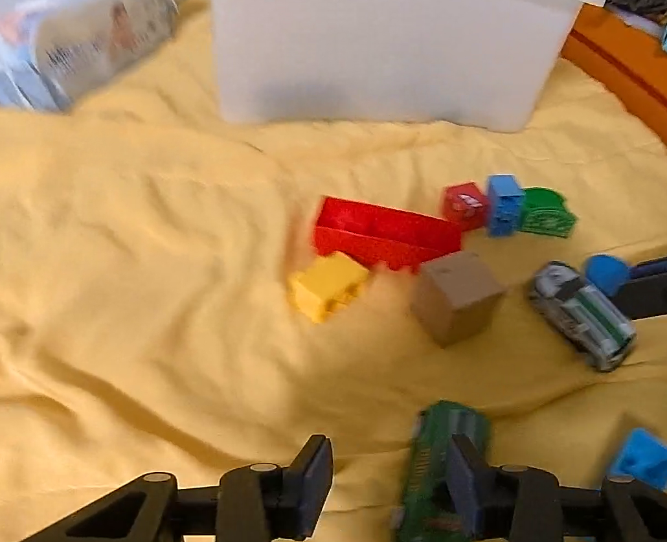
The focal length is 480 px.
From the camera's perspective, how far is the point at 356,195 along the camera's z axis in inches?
10.89

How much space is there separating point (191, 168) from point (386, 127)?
140mm

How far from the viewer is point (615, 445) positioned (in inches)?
7.11

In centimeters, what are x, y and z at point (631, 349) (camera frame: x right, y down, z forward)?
(15.3, 3.7, 21.4)

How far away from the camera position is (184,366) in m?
0.20

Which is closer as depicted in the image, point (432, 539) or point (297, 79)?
point (432, 539)

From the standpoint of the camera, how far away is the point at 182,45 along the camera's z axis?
16.13 inches

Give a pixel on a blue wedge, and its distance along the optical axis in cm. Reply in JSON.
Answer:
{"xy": [645, 458], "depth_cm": 16.0}

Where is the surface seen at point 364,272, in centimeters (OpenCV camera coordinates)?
(1.5, 0.1, 22.6)

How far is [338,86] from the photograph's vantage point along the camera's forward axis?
31.8 cm

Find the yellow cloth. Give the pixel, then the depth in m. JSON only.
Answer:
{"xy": [98, 280], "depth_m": 0.224}

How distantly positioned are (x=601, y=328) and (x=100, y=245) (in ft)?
0.85

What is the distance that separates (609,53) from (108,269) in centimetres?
52.3

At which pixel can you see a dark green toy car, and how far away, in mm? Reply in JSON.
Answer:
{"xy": [425, 461], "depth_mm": 164}

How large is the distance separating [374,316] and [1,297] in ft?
0.65

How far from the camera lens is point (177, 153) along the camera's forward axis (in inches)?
11.32

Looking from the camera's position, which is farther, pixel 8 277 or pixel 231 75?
pixel 231 75

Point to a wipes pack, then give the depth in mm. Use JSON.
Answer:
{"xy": [78, 46], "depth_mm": 319}

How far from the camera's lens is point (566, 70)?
44.5cm

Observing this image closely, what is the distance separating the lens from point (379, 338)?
0.22 m
